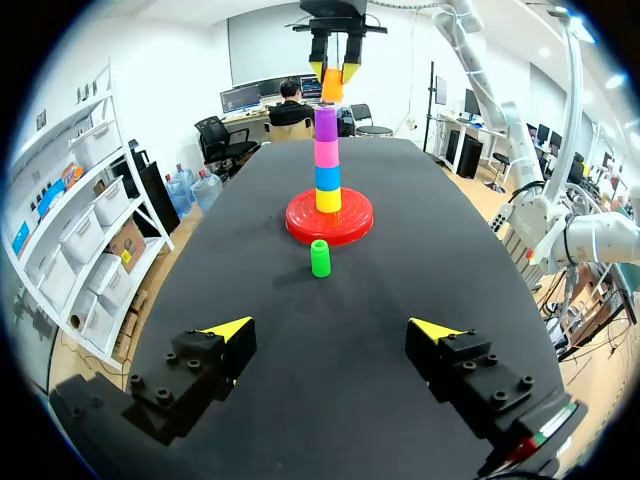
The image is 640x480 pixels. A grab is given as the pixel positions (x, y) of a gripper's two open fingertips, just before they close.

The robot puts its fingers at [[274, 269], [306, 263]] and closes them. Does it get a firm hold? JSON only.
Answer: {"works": false, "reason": "misses"}

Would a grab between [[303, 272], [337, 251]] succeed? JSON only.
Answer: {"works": true}

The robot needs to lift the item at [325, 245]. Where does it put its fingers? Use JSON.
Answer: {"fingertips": [[304, 263], [336, 260]]}

